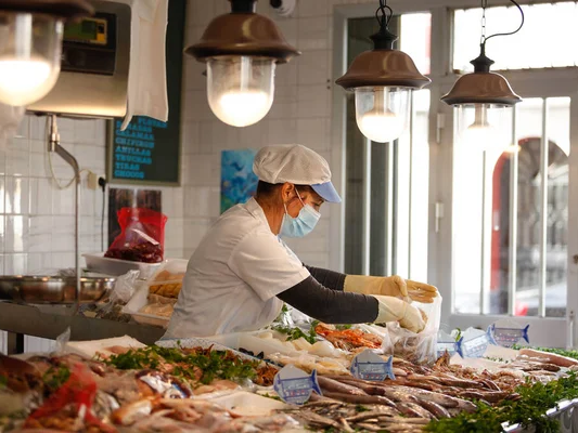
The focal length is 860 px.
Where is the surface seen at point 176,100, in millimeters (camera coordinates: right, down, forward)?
(-927, -958, 7053)

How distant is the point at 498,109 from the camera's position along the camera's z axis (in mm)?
3942

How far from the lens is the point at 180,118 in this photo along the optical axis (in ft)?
23.3

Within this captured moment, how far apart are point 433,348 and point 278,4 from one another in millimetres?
3835

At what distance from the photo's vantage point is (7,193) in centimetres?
552

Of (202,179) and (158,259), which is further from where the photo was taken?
(202,179)

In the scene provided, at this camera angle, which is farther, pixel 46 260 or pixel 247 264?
pixel 46 260

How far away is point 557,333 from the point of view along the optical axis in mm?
5801

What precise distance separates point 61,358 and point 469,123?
2.24 metres

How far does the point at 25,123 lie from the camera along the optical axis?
5.66m

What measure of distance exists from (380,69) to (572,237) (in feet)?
9.54

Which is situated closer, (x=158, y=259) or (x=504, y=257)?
(x=158, y=259)

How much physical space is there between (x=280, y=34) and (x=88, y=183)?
3682 mm

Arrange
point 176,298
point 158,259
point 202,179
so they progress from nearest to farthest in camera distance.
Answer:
1. point 176,298
2. point 158,259
3. point 202,179

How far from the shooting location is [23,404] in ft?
7.12

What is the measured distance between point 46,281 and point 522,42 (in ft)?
13.5

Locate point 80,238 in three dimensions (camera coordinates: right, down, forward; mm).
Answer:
(-1472, 157, 6069)

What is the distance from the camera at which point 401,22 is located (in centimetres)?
640

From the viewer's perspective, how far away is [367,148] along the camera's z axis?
255 inches

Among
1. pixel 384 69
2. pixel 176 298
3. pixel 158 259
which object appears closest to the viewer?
pixel 384 69

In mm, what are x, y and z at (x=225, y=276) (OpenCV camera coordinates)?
(-263, 247, 3524)

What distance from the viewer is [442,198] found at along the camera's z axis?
6162 millimetres

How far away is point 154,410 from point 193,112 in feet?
16.3
